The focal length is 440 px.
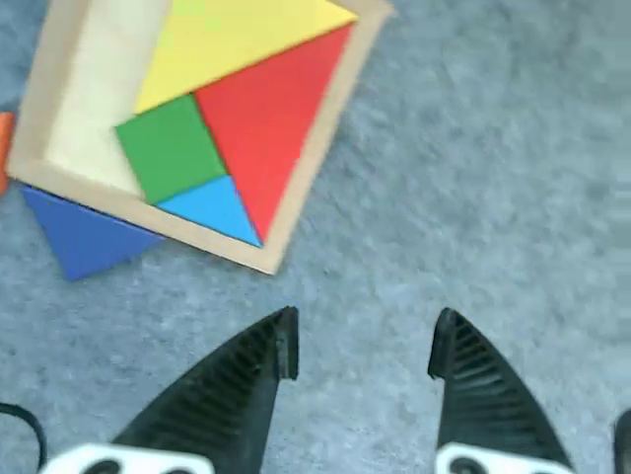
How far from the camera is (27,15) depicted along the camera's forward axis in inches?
7.18

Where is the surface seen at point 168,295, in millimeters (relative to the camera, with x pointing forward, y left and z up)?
(208, 74, -27)

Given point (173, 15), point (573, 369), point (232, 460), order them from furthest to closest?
point (573, 369) → point (173, 15) → point (232, 460)

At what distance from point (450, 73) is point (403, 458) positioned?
18.5 cm

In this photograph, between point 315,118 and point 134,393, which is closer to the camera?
point 315,118

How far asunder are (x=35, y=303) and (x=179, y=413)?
16.5 centimetres

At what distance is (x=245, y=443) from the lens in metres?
0.08

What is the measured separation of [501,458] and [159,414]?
6.1 centimetres

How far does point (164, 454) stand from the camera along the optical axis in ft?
0.24

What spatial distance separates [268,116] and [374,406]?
0.15m

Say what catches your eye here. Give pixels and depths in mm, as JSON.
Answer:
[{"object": "tray", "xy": [90, 110], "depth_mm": 189}]

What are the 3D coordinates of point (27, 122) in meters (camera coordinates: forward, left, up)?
(0.185, 0.124, 0.048)

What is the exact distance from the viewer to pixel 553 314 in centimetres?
20.9

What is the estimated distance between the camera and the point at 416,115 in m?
0.19

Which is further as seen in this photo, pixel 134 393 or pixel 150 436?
pixel 134 393

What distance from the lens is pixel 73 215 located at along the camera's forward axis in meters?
0.19

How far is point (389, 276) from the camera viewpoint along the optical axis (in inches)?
8.11

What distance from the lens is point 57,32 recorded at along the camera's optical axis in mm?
178
